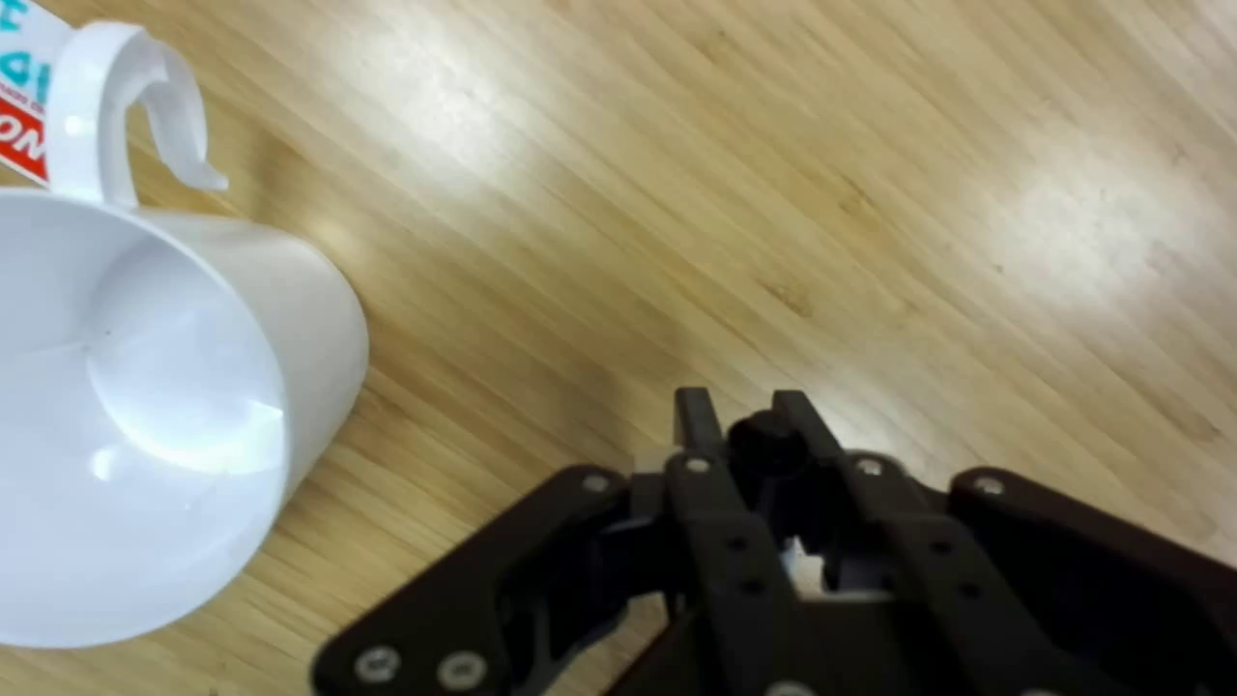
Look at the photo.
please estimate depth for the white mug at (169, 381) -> About 18.1 centimetres.
